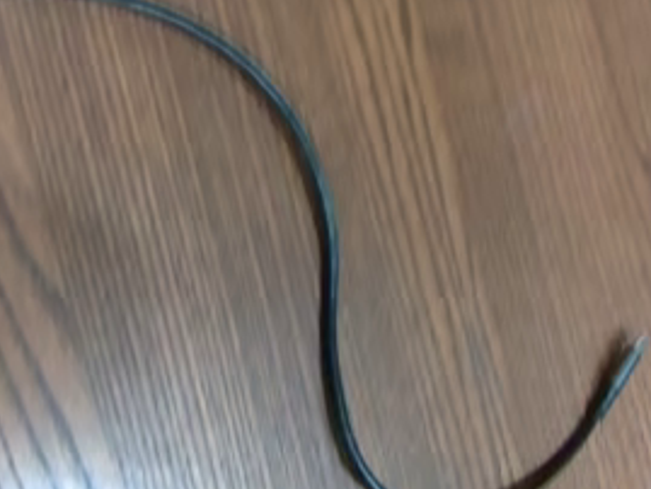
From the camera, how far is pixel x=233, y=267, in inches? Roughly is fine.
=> roughly 11 inches
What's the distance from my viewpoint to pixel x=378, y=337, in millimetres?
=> roughly 299 millimetres
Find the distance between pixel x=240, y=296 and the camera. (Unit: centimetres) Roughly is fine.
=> roughly 27 centimetres
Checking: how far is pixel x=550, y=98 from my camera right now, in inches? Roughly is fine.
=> roughly 14 inches
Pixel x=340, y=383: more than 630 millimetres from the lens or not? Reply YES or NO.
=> NO
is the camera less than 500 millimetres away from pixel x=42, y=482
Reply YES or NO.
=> YES
